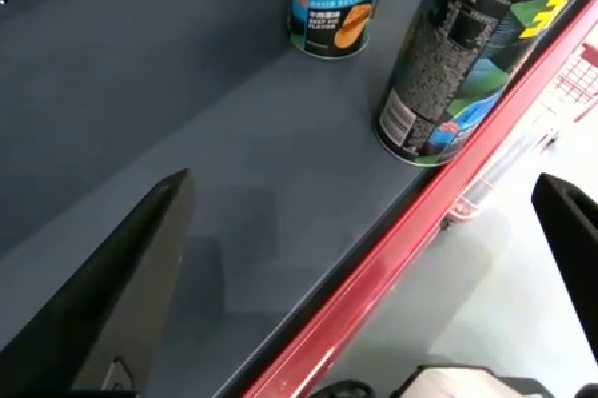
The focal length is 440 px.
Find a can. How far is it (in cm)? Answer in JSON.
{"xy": [493, 0], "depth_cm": 19.3}
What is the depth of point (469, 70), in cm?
22.3
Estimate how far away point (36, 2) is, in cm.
31.7
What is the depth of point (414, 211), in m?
0.294
